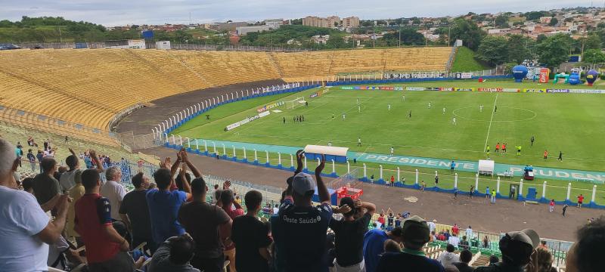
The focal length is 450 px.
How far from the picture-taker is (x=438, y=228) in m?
22.0

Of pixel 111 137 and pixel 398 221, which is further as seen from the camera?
pixel 111 137

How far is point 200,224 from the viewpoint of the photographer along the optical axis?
6039 millimetres

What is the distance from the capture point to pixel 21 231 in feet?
13.5

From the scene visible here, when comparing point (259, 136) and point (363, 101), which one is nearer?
point (259, 136)

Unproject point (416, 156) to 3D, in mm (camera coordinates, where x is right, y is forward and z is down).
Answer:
(9118, 36000, 1666)

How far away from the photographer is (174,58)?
78.8 metres

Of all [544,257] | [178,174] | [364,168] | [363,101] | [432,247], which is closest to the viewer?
[544,257]

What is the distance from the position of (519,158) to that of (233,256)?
33.0 metres

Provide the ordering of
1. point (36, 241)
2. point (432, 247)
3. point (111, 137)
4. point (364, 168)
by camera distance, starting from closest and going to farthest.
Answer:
point (36, 241), point (432, 247), point (364, 168), point (111, 137)

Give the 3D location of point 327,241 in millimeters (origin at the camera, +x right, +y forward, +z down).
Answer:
(336, 5953, 1398)

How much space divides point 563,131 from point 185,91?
49.8 metres

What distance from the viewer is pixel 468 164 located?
33625 millimetres

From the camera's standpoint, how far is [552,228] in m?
22.8

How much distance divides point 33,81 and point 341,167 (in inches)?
1469

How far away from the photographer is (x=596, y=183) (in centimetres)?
2925

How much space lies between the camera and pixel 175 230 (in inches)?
267

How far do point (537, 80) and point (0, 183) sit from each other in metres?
87.0

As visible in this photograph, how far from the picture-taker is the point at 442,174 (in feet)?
104

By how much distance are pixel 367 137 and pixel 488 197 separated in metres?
16.5

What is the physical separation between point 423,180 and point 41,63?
50139mm

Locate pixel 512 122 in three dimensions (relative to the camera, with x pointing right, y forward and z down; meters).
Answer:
(21.63, 46.31, -1.44)
